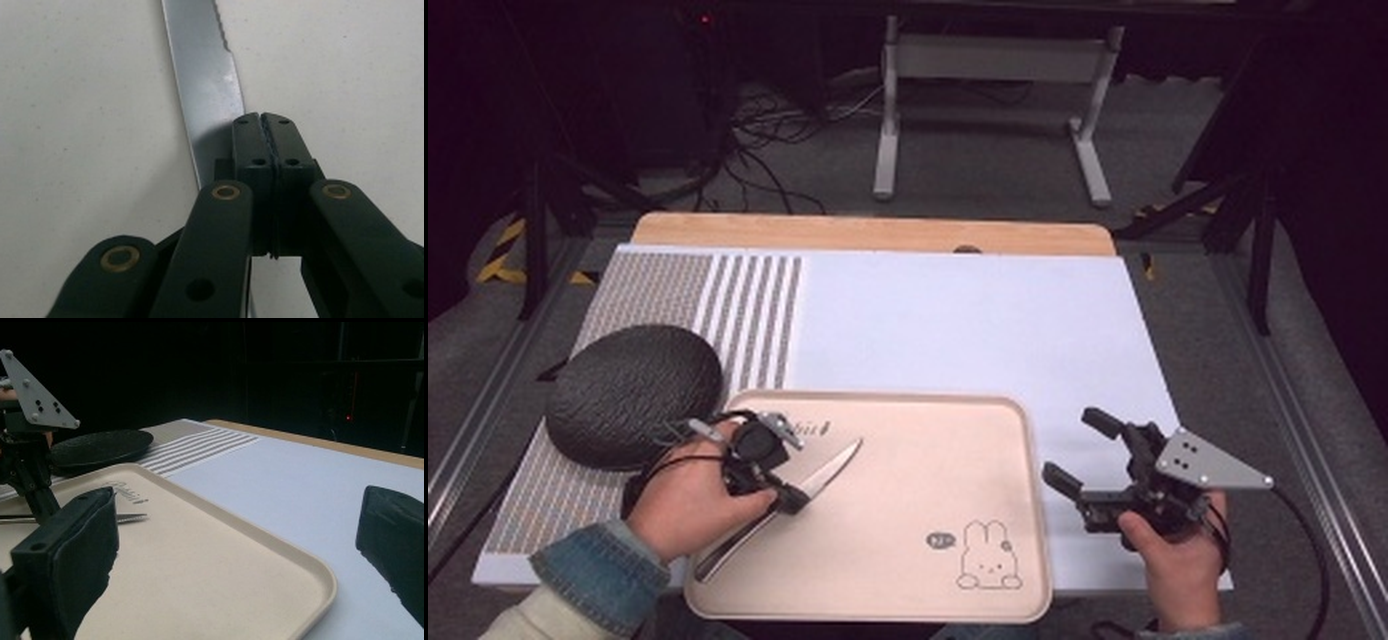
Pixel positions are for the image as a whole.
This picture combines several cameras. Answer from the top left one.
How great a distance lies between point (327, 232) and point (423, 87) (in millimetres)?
101

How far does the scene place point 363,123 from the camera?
122 millimetres

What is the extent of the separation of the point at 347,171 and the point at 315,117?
0.079 feet

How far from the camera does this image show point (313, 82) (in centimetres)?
11.9

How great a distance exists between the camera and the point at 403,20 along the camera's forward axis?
0.419ft

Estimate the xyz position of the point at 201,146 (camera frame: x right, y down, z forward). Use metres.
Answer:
(-0.003, -0.004, 0.105)

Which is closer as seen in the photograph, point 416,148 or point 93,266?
point 93,266

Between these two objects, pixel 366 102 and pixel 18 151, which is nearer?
pixel 18 151

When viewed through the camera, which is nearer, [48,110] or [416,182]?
[48,110]

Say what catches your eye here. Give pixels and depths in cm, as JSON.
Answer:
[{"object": "serrated blade", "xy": [201, 65], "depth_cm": 11.2}]

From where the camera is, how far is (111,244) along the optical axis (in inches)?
2.53

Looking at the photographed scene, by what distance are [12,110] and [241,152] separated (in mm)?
70

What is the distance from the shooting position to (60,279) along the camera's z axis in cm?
10.2

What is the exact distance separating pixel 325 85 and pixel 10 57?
4.13 inches

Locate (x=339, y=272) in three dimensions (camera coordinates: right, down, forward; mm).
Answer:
(24, 21, 59)

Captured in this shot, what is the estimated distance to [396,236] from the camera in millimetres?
58

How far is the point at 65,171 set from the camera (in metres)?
0.103

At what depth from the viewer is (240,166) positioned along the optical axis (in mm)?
78
